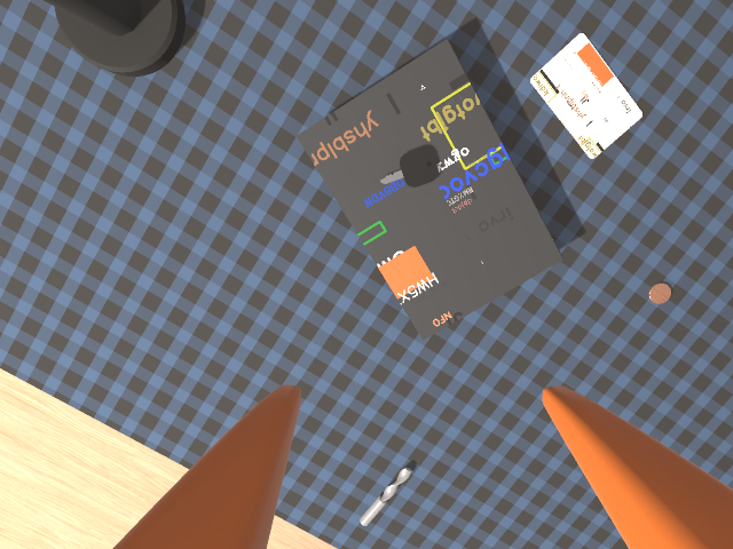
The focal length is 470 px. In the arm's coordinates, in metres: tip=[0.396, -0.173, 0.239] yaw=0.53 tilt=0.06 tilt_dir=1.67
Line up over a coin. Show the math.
Coin: pixel (660, 293)
Going straight down, the gripper lands at: (377, 241)
Gap right in the picture ~ 0.254 m
Gap up in the picture ~ -0.051 m
Picture right, in the arm's axes = (cos(yaw), sin(yaw)) = (cos(0.53), sin(0.53)) = (0.863, 0.506)
Picture up, in the arm's axes = (-sin(yaw), cos(yaw)) = (-0.506, 0.863)
Move = gap right * picture right + gap up * picture up = 0.254 * (0.863, 0.506) + (-0.051) * (-0.506, 0.863) = (0.245, 0.085) m
New position = tip + move = (0.396, -0.173) + (0.245, 0.085) = (0.641, -0.088) m
Distance to move = sqrt(0.245**2 + 0.085**2) = 0.259 m
Lined up to begin with (within 0.02 m)? 0.259 >= 0.02, so no
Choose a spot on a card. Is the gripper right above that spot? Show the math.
Card: pixel (586, 96)
Going straight down, the gripper lands at: (377, 241)
Gap right in the picture ~ 0.171 m
Gap up in the picture ~ 0.116 m
Picture right, in the arm's axes = (cos(yaw), sin(yaw)) = (cos(0.53), sin(0.53)) = (0.863, 0.506)
Picture up, in the arm's axes = (-sin(yaw), cos(yaw)) = (-0.506, 0.863)
Move = gap right * picture right + gap up * picture up = 0.171 * (0.863, 0.506) + 0.116 * (-0.506, 0.863) = (0.089, 0.187) m
New position = tip + move = (0.396, -0.173) + (0.089, 0.187) = (0.485, 0.014) m
Distance to move = sqrt(0.089**2 + 0.187**2) = 0.207 m
Lined up (within 0.02 m)? 0.207 >= 0.02, so no
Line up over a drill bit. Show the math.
Drill bit: pixel (383, 499)
Going straight down, the gripper lands at: (377, 241)
Gap right in the picture ~ 0.008 m
Gap up in the picture ~ -0.253 m
Picture right, in the arm's axes = (cos(yaw), sin(yaw)) = (cos(0.53), sin(0.53)) = (0.863, 0.506)
Picture up, in the arm's axes = (-sin(yaw), cos(yaw)) = (-0.506, 0.863)
Move = gap right * picture right + gap up * picture up = 0.008 * (0.863, 0.506) + (-0.253) * (-0.506, 0.863) = (0.135, -0.214) m
New position = tip + move = (0.396, -0.173) + (0.135, -0.214) = (0.531, -0.387) m
Distance to move = sqrt(0.135**2 + (-0.214)**2) = 0.253 m
Lined up to begin with (within 0.02 m)? 0.253 >= 0.02, so no
